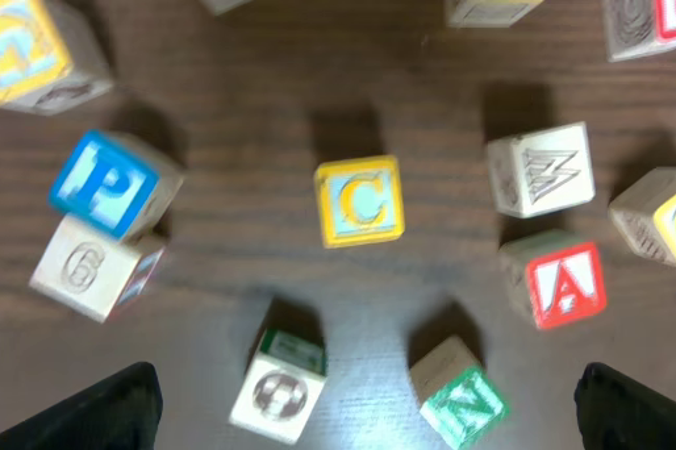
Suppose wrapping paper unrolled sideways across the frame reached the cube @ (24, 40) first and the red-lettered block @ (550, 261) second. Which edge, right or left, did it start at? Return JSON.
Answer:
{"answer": "left"}
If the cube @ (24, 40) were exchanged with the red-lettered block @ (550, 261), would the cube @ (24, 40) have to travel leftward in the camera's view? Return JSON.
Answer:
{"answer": "no"}
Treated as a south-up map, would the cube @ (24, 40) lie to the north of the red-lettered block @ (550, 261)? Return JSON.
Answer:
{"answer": "no"}
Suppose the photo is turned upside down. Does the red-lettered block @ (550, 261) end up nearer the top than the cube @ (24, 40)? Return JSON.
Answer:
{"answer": "yes"}
